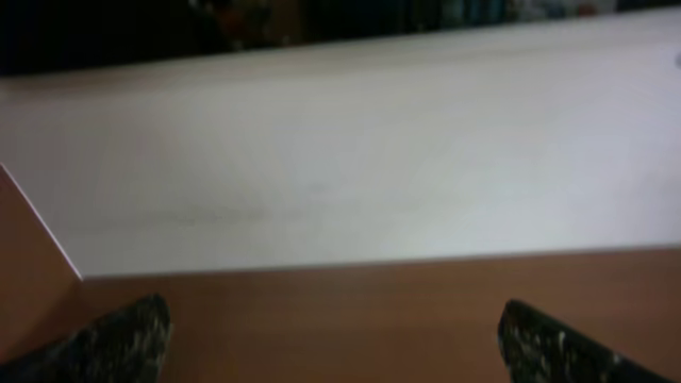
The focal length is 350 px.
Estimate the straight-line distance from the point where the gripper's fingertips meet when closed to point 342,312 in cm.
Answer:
50.6

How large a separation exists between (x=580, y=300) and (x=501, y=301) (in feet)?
0.400

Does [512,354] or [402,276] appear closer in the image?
[512,354]

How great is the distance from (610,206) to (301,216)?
1.763ft

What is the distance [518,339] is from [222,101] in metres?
0.518

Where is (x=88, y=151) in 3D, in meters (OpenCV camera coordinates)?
(-0.423, -0.068, 0.573)

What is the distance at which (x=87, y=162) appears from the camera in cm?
58.3

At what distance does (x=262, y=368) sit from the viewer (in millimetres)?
498

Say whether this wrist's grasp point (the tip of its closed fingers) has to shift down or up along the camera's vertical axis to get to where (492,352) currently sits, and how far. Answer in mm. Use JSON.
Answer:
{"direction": "down", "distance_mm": 193}

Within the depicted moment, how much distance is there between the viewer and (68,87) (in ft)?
1.723

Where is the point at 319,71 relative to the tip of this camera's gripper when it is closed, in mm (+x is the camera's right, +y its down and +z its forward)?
(-30, -206, 399)

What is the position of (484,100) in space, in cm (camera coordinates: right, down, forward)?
(21.0, -13.4, 50.5)

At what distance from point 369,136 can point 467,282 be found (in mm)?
307

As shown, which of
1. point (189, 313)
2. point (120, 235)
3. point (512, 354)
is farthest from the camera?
point (120, 235)

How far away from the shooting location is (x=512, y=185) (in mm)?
575

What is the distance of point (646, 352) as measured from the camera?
46.4cm

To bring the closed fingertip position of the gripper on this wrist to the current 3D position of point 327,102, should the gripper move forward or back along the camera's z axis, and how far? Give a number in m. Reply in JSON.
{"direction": "forward", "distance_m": 0.420}

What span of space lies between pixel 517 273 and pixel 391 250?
0.226 m

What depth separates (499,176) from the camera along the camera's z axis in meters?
0.567

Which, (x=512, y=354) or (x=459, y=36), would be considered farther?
(x=459, y=36)

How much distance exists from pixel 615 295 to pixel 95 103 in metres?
0.876

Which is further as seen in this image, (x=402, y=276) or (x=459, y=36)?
(x=402, y=276)

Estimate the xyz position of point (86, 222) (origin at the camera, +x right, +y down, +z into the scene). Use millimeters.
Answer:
(-485, 59, 650)

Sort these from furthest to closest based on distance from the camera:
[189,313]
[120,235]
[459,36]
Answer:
[120,235] > [189,313] > [459,36]

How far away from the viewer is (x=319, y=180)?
1.916 ft

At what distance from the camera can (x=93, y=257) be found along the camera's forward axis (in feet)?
2.284

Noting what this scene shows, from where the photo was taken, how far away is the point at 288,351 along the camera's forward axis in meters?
0.519
